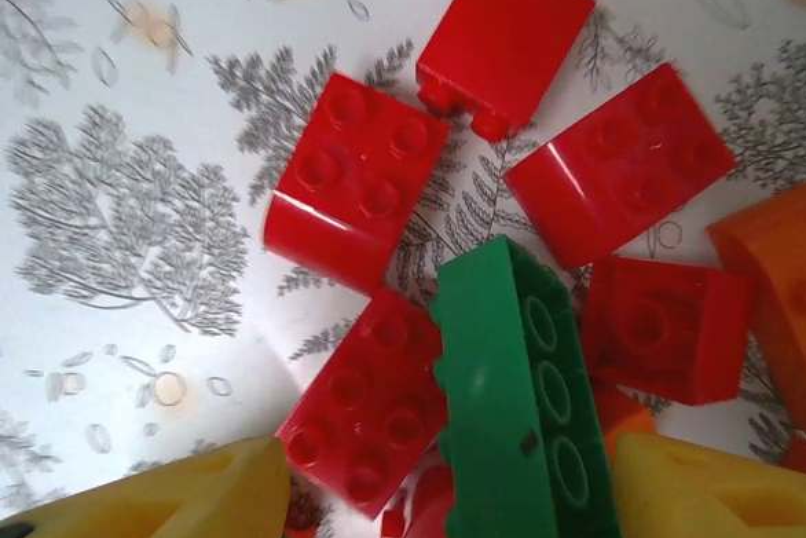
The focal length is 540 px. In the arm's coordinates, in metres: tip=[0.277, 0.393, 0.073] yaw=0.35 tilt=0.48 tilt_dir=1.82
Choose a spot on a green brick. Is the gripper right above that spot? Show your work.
Green brick: pixel (516, 436)
Where the gripper would land: (447, 441)
Offset right in the image ≈ 0.012 m
Offset up in the image ≈ 0.003 m
Image right, in the arm's axes = (cos(yaw), sin(yaw)) = (cos(0.35), sin(0.35)) = (0.939, 0.343)
Image up, in the arm's axes = (-sin(yaw), cos(yaw)) = (-0.343, 0.939)
Move = offset right × image right + offset up × image up = 0.012 × (0.939, 0.343) + 0.003 × (-0.343, 0.939) = (0.010, 0.007) m
New position = tip + move = (0.277, 0.393) + (0.010, 0.007) = (0.287, 0.400) m
Distance to move = √(0.010² + 0.007²) = 0.012 m
Lined up (within 0.02 m)? 0.012 < 0.02, so yes
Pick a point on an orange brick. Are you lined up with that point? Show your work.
Orange brick: pixel (805, 299)
Where the gripper would land: (447, 441)
Offset right in the image ≈ 0.090 m
Offset up in the image ≈ 0.026 m
Image right, in the arm's axes = (cos(yaw), sin(yaw)) = (cos(0.35), sin(0.35)) = (0.939, 0.343)
Image up, in the arm's axes = (-sin(yaw), cos(yaw)) = (-0.343, 0.939)
Move = offset right × image right + offset up × image up = 0.090 × (0.939, 0.343) + 0.026 × (-0.343, 0.939) = (0.076, 0.055) m
New position = tip + move = (0.277, 0.393) + (0.076, 0.055) = (0.353, 0.448) m
Distance to move = √(0.076² + 0.055²) = 0.094 m
Lined up (within 0.02 m)? 0.094 ≥ 0.02, so no
